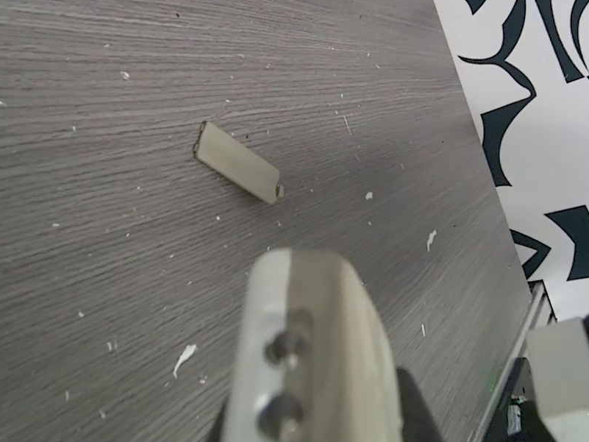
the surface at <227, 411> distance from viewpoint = 7.6 cm
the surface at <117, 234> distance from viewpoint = 22.3 cm
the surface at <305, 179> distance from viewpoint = 34.2 cm
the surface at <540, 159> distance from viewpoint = 72.3 cm
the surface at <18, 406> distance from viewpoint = 18.6 cm
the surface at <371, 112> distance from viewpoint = 44.4 cm
